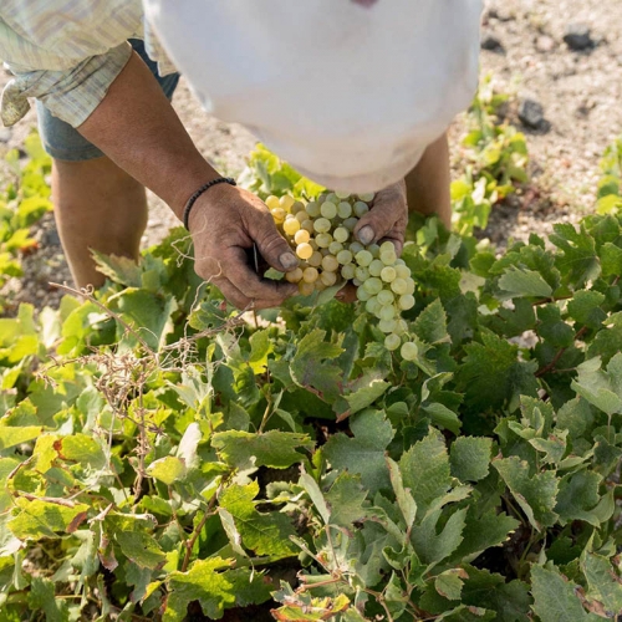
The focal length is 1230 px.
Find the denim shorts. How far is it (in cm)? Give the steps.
Position in the image: (71, 137)
Endpoints: (45, 149), (178, 74)
Size in pixels = √((178 − 45)² + (149 − 74)²) = 153 px
Real size ≈ 20.5 cm
Distance from the camera = focal length × real size ÷ size in pixels = 1230 × 20.5 ÷ 153 = 164.8 cm
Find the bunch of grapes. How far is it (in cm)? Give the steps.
Position in the image: (347, 259)
Endpoints: (286, 195), (417, 352)
Size in pixels = √((417 − 286)² + (352 − 195)²) = 204 px
Real size ≈ 22.6 cm
Distance from the camera = focal length × real size ÷ size in pixels = 1230 × 22.6 ÷ 204 = 136.3 cm
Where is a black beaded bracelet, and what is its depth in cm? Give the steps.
Position in the image: (200, 192)
Endpoints: (183, 217), (232, 177)
Size in pixels = √((232 − 183)² + (217 − 177)²) = 63 px
Real size ≈ 7.3 cm
Distance from the camera = focal length × real size ÷ size in pixels = 1230 × 7.3 ÷ 63 = 142.5 cm
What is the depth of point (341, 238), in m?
1.357
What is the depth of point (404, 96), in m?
1.050
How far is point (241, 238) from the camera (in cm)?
135.8
